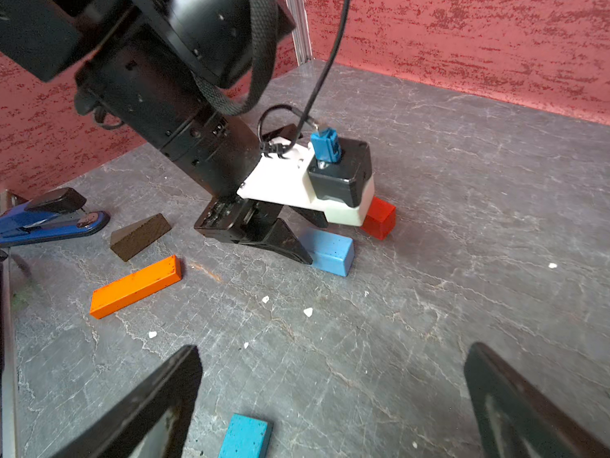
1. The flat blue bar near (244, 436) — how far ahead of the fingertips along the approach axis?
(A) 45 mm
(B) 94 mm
A
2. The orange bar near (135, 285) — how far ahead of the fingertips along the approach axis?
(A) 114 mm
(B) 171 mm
B
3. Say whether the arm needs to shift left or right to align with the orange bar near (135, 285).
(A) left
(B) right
A
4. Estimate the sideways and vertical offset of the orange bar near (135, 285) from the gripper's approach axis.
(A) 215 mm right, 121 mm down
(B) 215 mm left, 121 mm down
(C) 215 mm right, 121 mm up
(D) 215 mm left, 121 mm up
B
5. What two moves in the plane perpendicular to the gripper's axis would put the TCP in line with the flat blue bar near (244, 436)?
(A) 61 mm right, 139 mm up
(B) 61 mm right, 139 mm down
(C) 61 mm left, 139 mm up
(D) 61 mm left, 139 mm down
D
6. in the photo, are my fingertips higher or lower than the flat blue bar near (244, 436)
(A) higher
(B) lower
A
